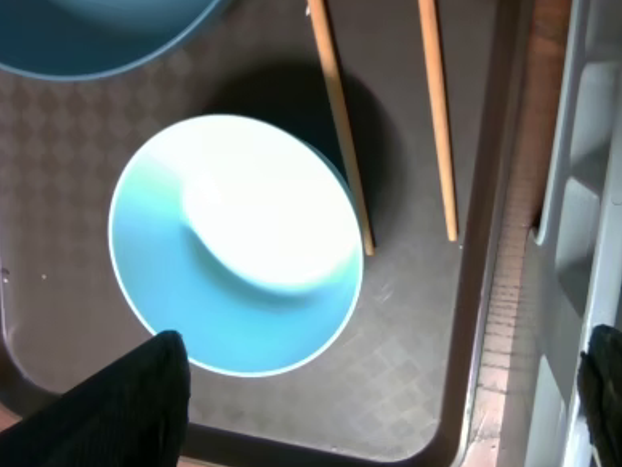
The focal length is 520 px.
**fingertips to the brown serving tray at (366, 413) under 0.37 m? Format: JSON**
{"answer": true}

